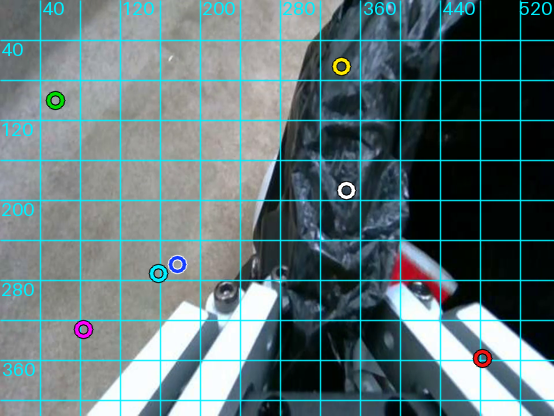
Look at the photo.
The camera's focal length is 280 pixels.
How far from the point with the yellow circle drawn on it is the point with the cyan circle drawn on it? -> Approx. 0.430 meters.
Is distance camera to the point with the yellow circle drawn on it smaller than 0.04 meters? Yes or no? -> No.
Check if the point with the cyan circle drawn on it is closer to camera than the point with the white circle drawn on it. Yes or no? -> No.
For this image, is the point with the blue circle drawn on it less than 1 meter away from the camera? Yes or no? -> Yes.
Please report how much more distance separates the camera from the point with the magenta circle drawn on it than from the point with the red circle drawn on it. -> Approx. 0.318 meters.
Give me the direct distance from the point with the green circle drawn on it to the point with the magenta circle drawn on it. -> Approx. 0.305 meters.
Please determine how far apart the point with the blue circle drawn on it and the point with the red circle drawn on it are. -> Approx. 0.447 meters.
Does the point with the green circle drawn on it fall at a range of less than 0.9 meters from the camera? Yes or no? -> Yes.
